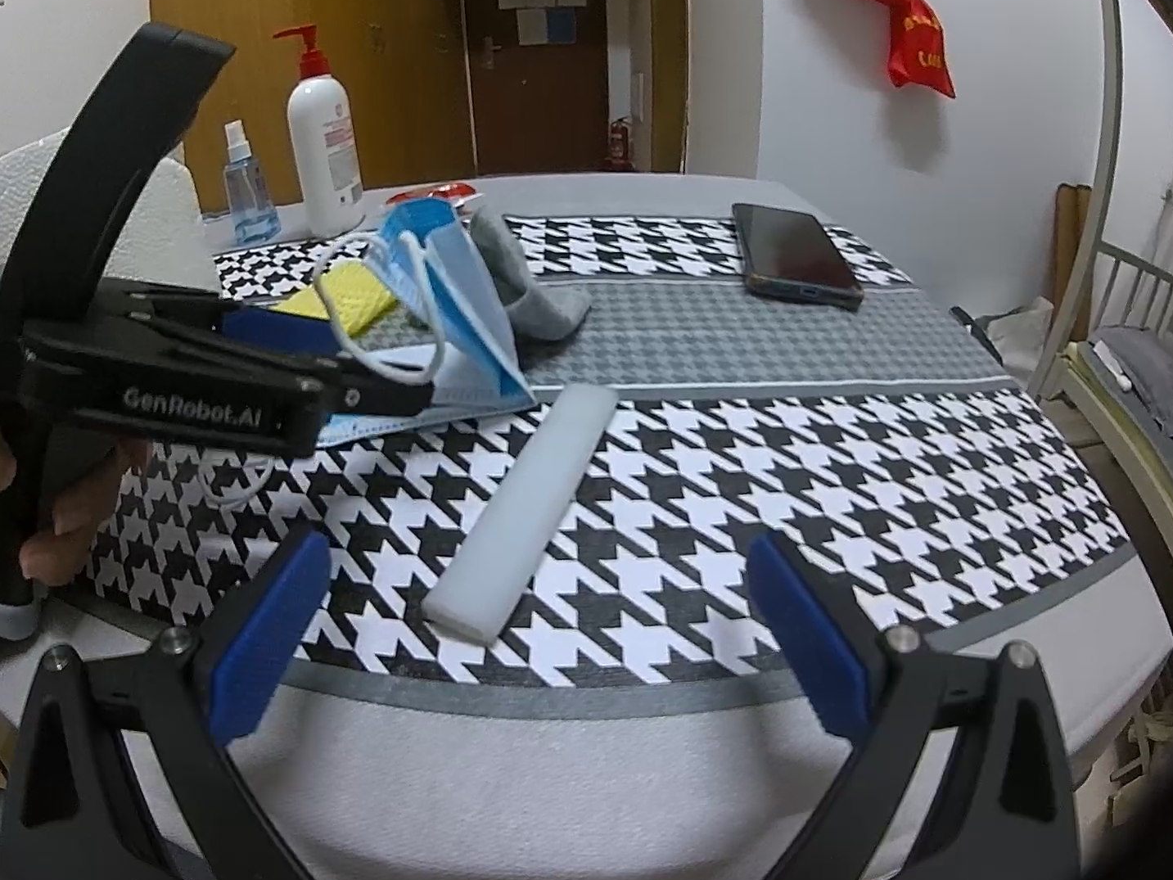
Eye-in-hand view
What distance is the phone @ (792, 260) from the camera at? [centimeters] ~28.8 centimeters.
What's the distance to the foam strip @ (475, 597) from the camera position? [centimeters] ~12.4 centimeters.
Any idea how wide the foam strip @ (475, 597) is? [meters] ~0.022 meters.
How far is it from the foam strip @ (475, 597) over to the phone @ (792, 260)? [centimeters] ~28.2 centimeters.
